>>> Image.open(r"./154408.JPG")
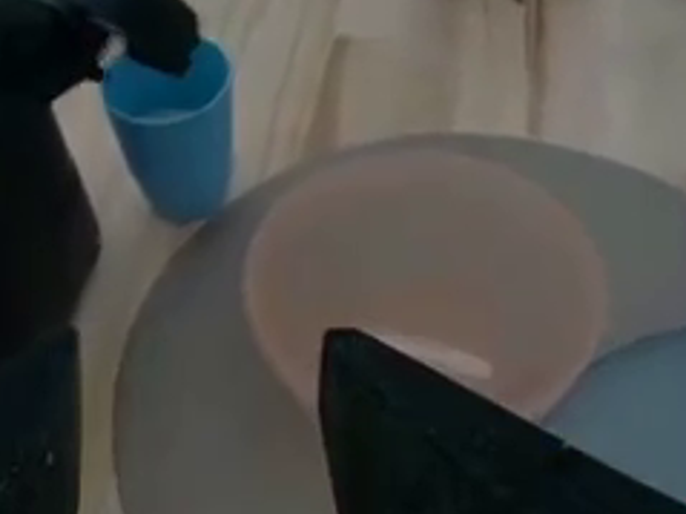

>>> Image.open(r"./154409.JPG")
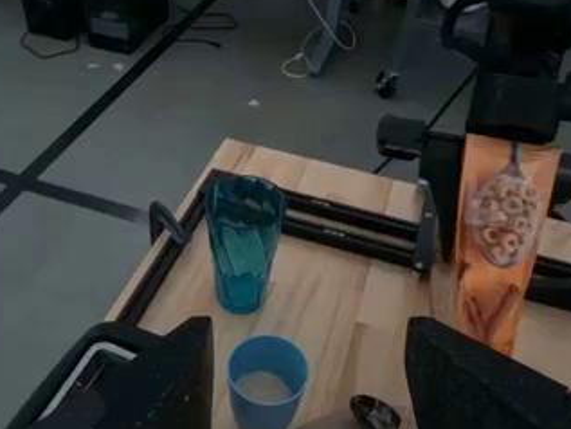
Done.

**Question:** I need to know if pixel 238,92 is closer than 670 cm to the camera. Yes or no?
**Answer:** yes

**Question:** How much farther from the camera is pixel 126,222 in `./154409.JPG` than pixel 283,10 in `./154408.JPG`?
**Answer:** 129.5 cm

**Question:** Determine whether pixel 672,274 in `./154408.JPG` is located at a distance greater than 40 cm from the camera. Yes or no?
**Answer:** yes

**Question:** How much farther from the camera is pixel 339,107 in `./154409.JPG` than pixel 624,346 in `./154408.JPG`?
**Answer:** 221.6 cm

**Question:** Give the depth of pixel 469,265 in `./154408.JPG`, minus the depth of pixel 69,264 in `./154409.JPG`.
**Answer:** -131.8 cm

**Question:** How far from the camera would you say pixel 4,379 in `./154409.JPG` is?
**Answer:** 151.8 cm

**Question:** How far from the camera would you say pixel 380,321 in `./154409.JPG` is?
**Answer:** 73.4 cm

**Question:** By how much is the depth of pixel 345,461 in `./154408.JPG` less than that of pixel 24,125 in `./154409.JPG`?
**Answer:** 230.7 cm

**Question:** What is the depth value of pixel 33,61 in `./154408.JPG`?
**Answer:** 31.5 cm

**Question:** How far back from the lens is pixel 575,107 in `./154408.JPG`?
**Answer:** 65.7 cm

